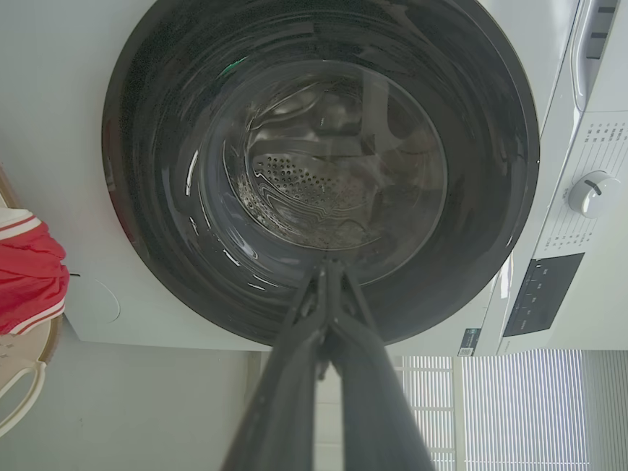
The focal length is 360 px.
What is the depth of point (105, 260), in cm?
53.5
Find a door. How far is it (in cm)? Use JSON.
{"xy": [165, 238], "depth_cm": 46.1}
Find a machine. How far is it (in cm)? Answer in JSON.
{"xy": [20, 87], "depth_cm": 40.1}
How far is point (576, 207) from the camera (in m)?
0.441
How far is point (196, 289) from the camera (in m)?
0.499
